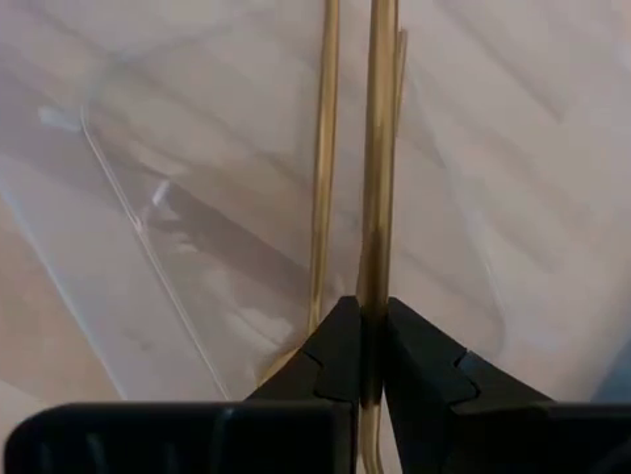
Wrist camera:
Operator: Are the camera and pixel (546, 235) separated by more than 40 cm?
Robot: No
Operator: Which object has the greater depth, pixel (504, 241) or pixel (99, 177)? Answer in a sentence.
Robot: Pixel (504, 241) is the farther one.
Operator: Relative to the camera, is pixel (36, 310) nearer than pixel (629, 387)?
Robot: Yes
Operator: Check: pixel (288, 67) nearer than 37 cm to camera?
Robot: Yes
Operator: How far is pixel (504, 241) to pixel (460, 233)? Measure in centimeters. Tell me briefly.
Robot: 2.1 cm or so.
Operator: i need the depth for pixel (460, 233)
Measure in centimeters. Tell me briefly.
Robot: Around 17.8 cm.
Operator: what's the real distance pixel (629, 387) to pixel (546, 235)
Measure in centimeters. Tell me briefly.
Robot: Approximately 8.9 cm.
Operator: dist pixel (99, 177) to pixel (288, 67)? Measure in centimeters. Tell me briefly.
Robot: Approximately 8.0 cm.
